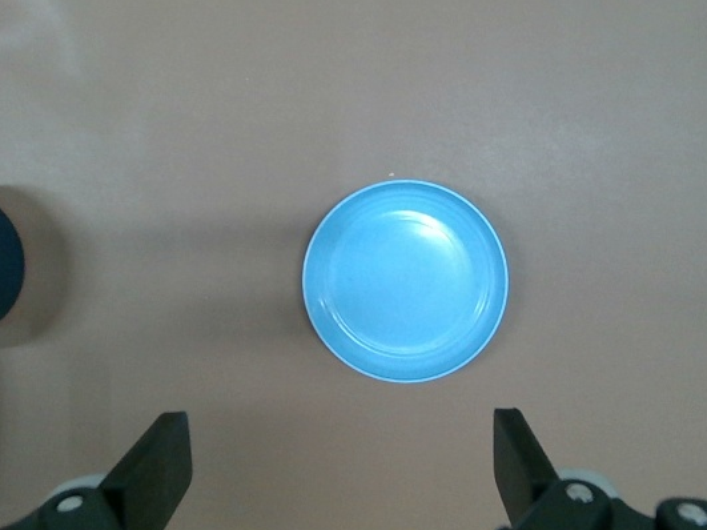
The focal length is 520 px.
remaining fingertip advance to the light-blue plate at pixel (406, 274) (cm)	34.4
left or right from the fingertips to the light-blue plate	right
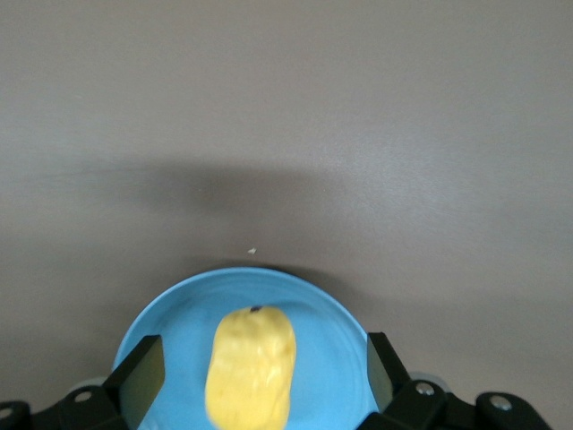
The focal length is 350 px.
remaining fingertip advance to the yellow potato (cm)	4.5
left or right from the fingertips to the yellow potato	left
